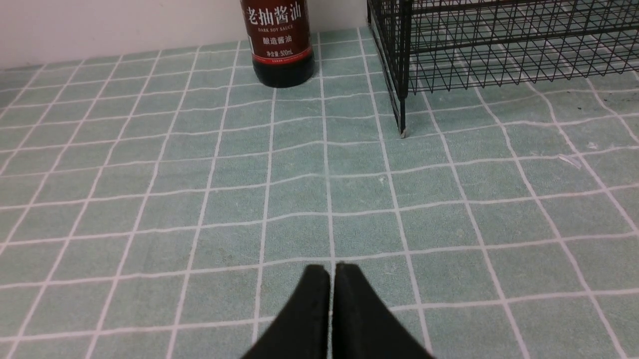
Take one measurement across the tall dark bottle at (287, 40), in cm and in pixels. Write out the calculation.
Physical size ~ 6.0 cm
Edges: (250, 45), (310, 37)
Apparent size = sqrt((310 - 250)**2 + (45 - 37)**2) = 61 px
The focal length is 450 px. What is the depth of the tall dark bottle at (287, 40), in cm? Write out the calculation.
Distance from the camera = focal length * physical size / apparent size = 450 * 6.0 / 61 = 44.3 cm
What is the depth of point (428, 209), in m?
0.324
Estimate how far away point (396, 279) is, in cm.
28.1
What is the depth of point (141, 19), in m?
0.536
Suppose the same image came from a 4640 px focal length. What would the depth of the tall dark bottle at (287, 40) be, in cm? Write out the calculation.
Distance from the camera = focal length * physical size / apparent size = 4640 * 6.0 / 61 = 456.4 cm
